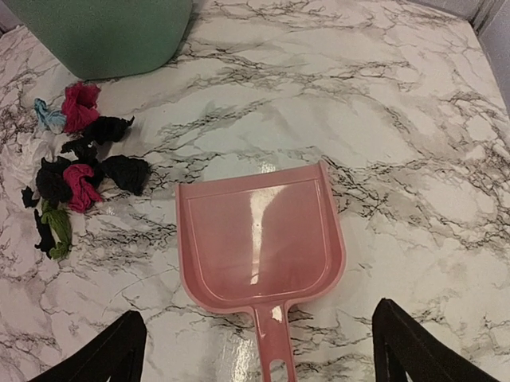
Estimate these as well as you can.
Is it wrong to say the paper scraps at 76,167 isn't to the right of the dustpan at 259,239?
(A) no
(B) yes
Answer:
A
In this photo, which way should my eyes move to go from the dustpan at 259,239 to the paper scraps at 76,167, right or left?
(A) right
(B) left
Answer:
B
